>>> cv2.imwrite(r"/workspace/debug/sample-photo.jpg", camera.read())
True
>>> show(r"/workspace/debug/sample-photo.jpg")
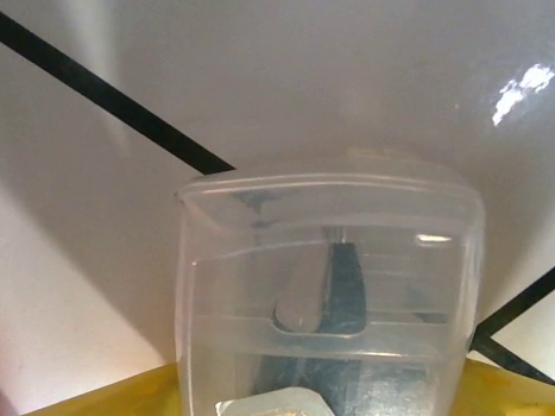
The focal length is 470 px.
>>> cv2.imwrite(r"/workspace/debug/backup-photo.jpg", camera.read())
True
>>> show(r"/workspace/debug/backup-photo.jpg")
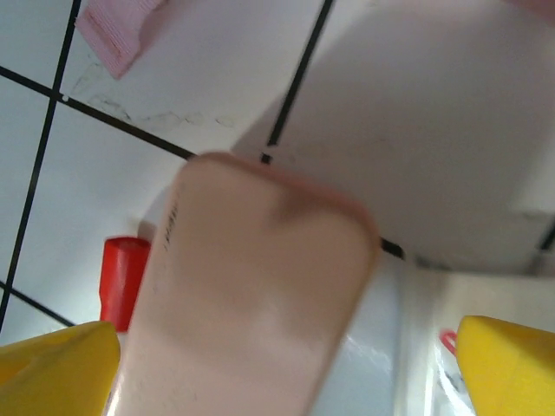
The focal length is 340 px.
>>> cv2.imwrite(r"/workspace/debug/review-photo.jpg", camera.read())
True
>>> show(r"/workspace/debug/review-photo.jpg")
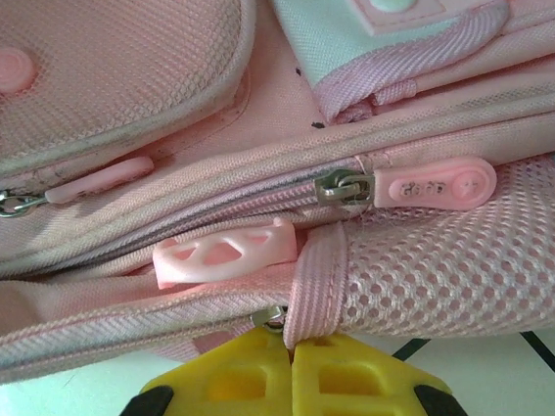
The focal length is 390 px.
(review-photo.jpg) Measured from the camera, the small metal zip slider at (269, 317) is 3.2 inches away.
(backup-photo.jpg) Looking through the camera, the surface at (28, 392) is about 2.5 inches away.
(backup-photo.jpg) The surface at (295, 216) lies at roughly 3.9 inches from the camera.
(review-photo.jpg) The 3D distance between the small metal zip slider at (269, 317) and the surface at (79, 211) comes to 2.4 inches.
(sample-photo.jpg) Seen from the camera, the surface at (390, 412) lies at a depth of 3.0 inches.
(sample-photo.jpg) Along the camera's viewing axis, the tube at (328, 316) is 2.9 inches out.
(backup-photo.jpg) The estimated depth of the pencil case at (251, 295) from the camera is 4.2 inches.
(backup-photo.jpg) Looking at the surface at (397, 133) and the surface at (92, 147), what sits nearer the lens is the surface at (397, 133).
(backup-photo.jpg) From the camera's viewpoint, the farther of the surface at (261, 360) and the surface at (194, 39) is the surface at (194, 39).
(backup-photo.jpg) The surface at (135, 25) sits 5.4 inches from the camera.
